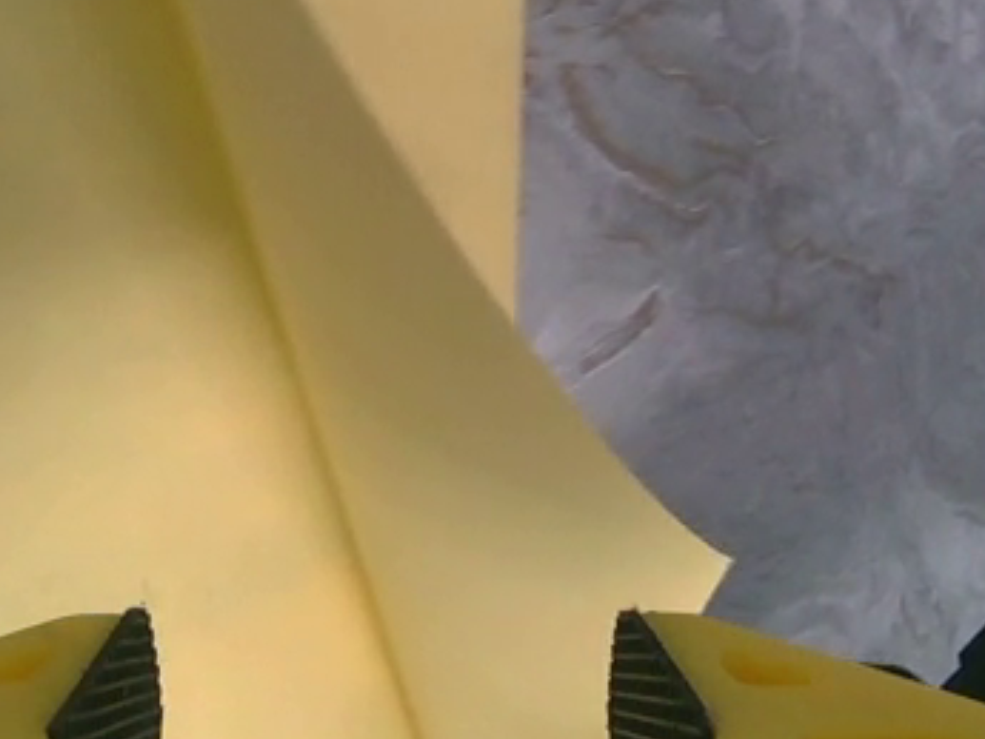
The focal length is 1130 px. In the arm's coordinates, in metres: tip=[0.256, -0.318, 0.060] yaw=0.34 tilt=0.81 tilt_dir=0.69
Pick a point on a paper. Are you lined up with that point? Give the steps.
Paper: at (115, 409)
Going straight down, the gripper lands at: (90, 505)
Gap right in the picture ≈ 0.003 m
Gap up in the picture ≈ 0.012 m
Picture right, in the arm's axes = (cos(yaw), sin(yaw)) = (cos(0.34), sin(0.34)) = (0.943, 0.333)
Picture up, in the arm's axes = (-sin(yaw), cos(yaw)) = (-0.333, 0.943)
Move = gap right × picture right + gap up × picture up = 0.003 × (0.943, 0.333) + 0.012 × (-0.333, 0.943) = (-0.001, 0.012) m
New position = tip + move = (0.256, -0.318) + (-0.001, 0.012) = (0.255, -0.306) m
Distance to move = √((-0.001)² + 0.012²) = 0.012 m
Lined up (within 0.02 m)? 0.012 < 0.02, so yes
